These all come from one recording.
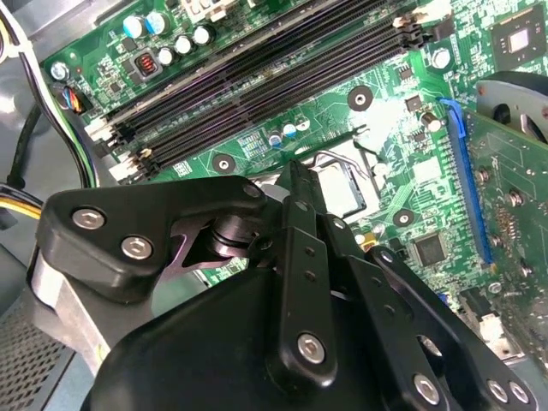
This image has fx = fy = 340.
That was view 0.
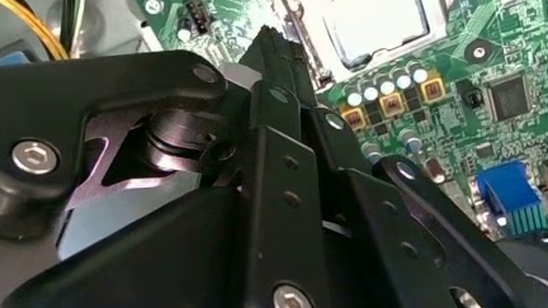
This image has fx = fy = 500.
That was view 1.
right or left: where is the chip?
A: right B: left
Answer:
A
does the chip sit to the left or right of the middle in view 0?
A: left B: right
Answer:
B
